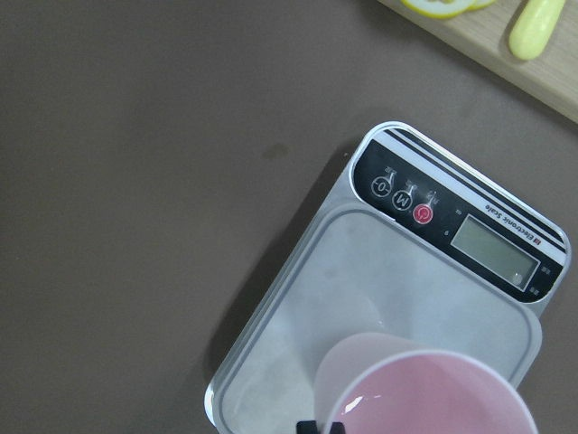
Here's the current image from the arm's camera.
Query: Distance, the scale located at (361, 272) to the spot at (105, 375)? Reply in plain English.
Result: About 6.5 in, straight-line.
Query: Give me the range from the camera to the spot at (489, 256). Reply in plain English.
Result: Roughly 9.7 in.
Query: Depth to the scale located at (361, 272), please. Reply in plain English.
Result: Approximately 8.9 in.
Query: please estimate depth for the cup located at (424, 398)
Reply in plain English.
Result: The cup located at (424, 398) sits about 8.7 in away.
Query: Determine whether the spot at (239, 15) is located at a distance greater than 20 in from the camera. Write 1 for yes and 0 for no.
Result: 0
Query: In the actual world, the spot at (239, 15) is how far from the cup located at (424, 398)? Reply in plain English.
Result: Close to 9.5 in.
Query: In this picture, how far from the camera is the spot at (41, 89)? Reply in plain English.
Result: Looks like 9.6 in.
